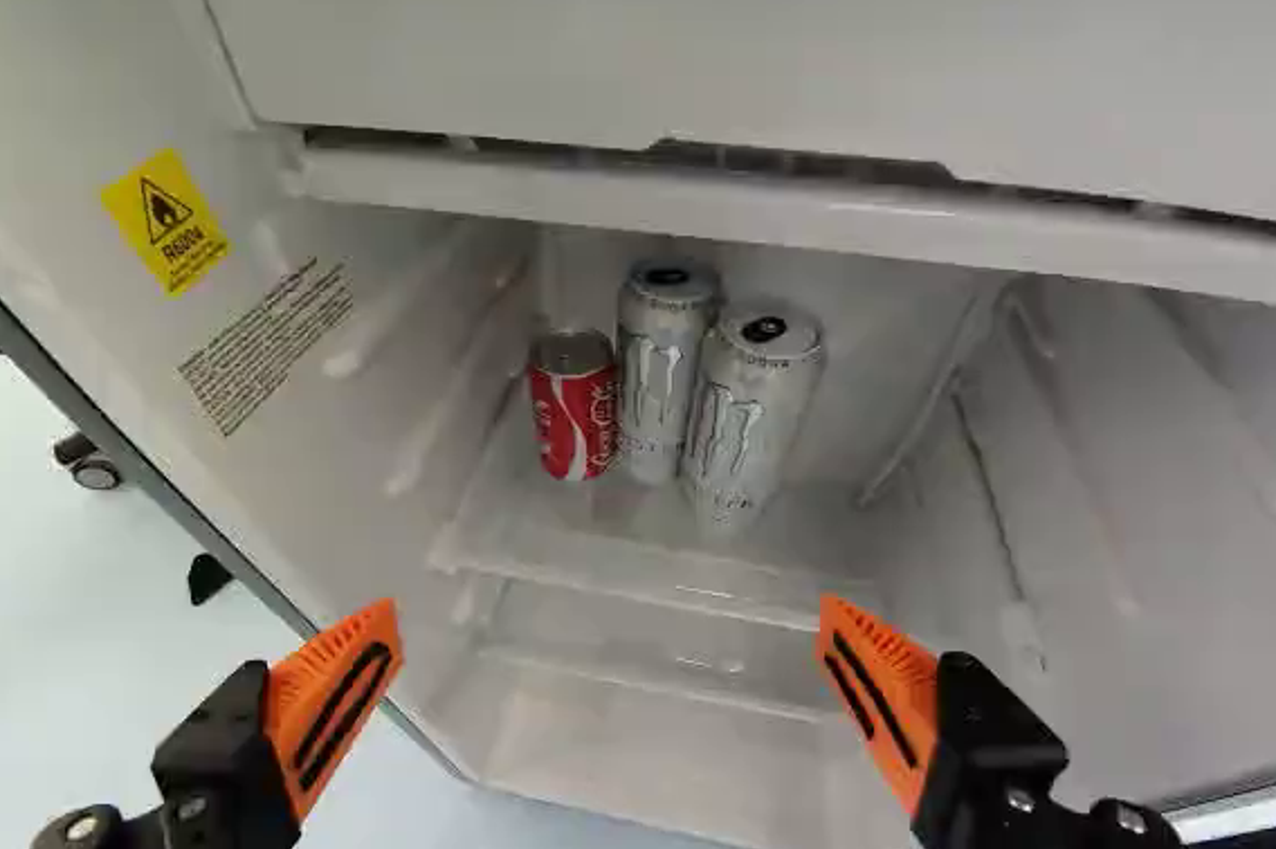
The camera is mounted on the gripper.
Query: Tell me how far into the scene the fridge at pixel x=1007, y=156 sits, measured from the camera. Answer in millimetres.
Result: Roughly 139 millimetres from the viewpoint.
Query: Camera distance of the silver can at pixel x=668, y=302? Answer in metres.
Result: Roughly 0.291 metres from the viewpoint.
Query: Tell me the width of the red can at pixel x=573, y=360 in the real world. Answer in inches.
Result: 2.1 inches, roughly.
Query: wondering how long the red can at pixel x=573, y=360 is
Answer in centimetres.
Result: About 10.4 centimetres, I think.
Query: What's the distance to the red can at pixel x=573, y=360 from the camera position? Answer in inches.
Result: It's about 13.3 inches away.
